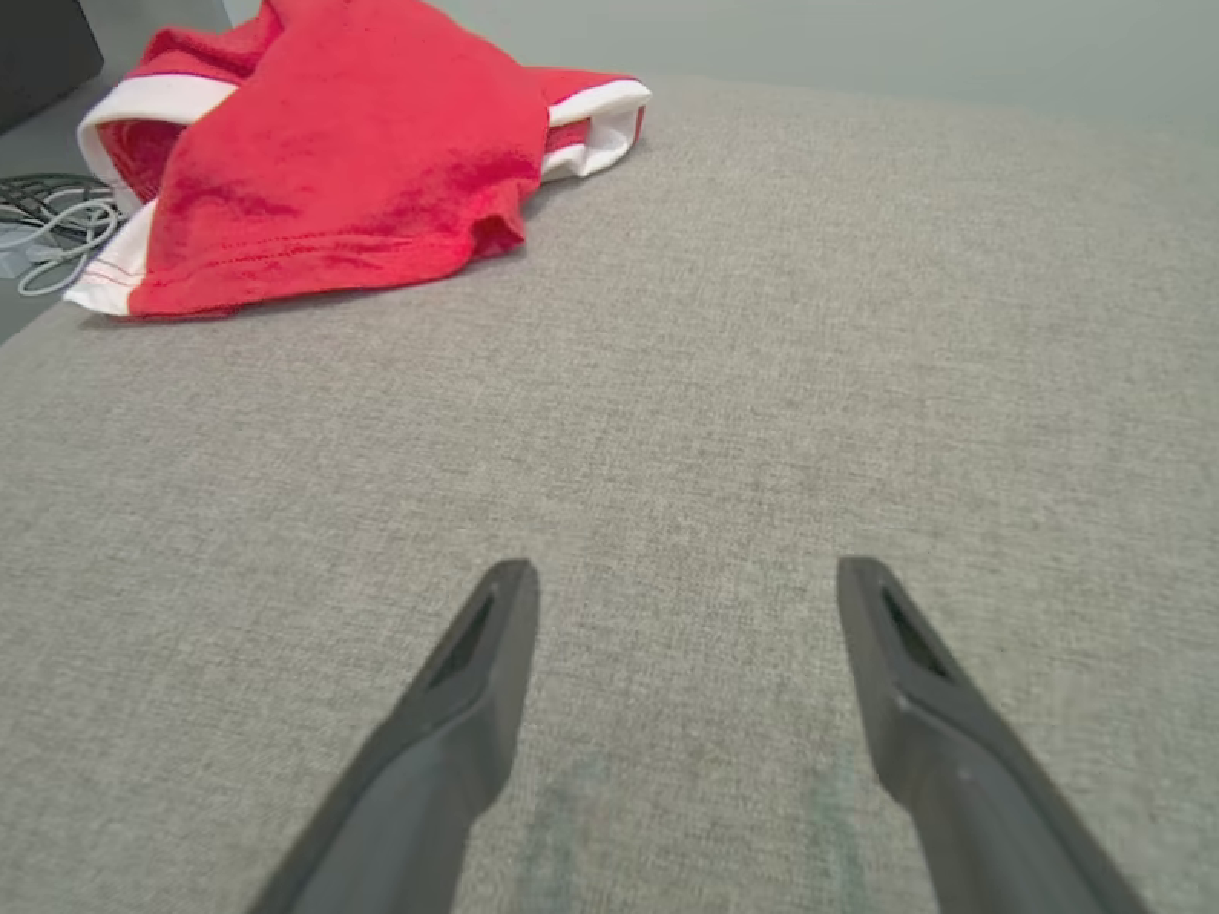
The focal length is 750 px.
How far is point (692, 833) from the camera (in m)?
0.132
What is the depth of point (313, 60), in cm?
24.6
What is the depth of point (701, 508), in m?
0.174
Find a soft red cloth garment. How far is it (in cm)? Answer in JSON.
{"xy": [321, 144], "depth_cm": 23.9}
